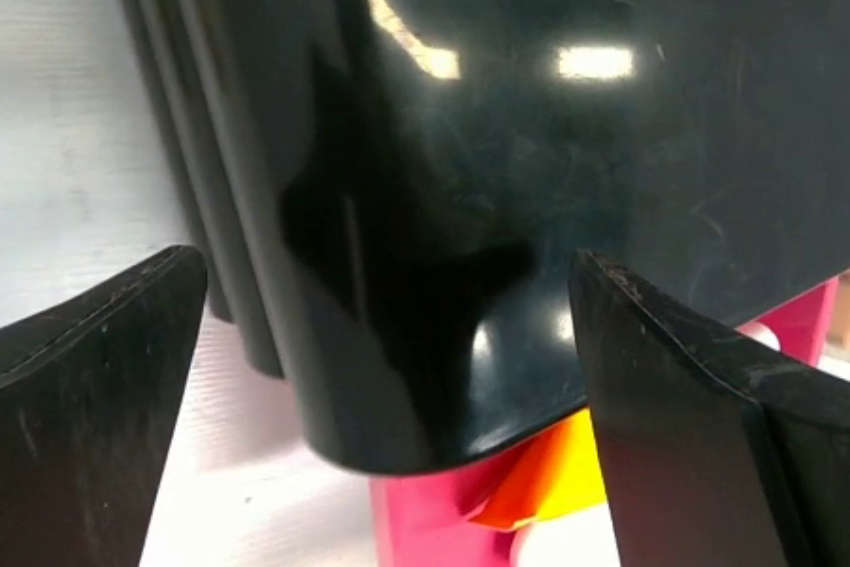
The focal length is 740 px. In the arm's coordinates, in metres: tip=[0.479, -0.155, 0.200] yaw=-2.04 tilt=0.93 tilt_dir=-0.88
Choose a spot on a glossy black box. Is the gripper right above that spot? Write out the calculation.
Glossy black box: at (575, 6)
Where the gripper would land: (383, 265)
Gap right in the picture ≈ 0.038 m
Gap up in the picture ≈ 0.053 m
Picture right, in the arm's axes = (cos(yaw), sin(yaw)) = (cos(-2.04), sin(-2.04)) = (-0.452, -0.892)
Picture up, in the arm's axes = (-sin(yaw), cos(yaw)) = (0.892, -0.452)
Move = gap right × picture right + gap up × picture up = 0.038 × (-0.452, -0.892) + 0.053 × (0.892, -0.452) = (0.030, -0.058) m
Target = tip + move = (0.479, -0.155) + (0.030, -0.058) = (0.509, -0.213) m
Distance to move = √(0.030² + (-0.058)²) = 0.065 m
Lined up (within 0.02 m)? 0.065 ≥ 0.02, so no
